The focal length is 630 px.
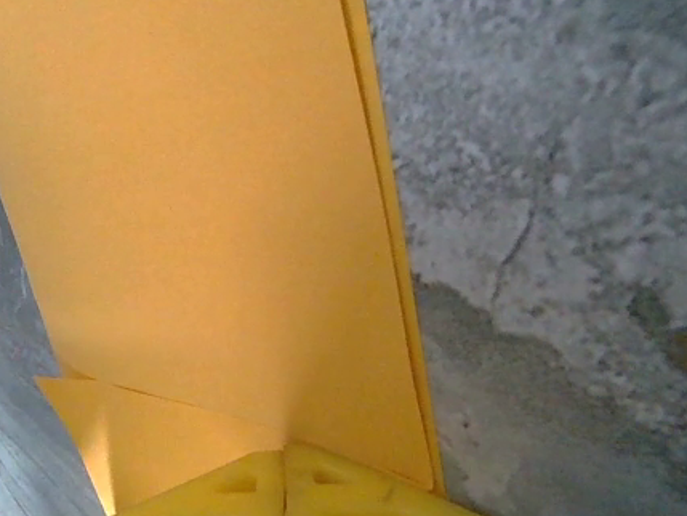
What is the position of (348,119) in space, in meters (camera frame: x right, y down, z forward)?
(0.000, -0.015, 0.066)

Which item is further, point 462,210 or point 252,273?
point 252,273

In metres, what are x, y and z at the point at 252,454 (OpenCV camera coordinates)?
(-0.013, 0.027, 0.087)

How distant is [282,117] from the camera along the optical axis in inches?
2.82

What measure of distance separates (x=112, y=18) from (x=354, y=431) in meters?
0.067

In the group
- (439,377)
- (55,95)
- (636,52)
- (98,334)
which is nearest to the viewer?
(636,52)

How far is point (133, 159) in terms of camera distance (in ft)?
0.309

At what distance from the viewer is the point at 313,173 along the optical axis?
0.071 m

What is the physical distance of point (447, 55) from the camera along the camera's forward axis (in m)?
0.057

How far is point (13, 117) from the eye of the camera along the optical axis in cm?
11.6

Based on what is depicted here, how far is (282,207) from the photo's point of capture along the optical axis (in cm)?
7.7

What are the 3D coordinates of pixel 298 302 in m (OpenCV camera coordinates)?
(-0.006, 0.006, 0.081)

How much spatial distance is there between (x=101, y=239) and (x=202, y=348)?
2.9cm

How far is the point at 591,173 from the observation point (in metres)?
0.053

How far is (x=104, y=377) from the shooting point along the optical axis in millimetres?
129

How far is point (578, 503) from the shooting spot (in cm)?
6.5

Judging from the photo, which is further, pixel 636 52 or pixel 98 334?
pixel 98 334

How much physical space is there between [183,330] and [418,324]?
47mm

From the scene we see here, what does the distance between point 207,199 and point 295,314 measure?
0.020m

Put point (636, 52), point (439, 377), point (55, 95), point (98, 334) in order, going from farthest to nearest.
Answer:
point (98, 334) > point (55, 95) > point (439, 377) > point (636, 52)

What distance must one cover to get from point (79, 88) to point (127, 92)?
1.5cm

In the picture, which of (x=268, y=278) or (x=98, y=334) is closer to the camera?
(x=268, y=278)
